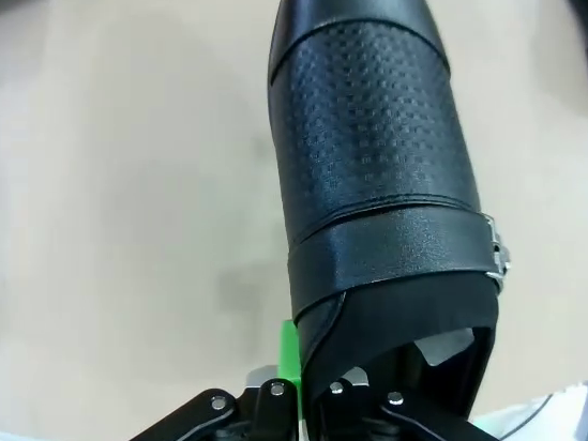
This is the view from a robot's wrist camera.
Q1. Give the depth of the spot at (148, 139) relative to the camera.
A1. 10.4 inches

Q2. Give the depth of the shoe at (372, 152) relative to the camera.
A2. 4.1 inches

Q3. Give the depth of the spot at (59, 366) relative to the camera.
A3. 11.0 inches

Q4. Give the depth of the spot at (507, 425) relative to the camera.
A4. 17.7 inches

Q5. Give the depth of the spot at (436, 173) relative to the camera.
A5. 4.0 inches

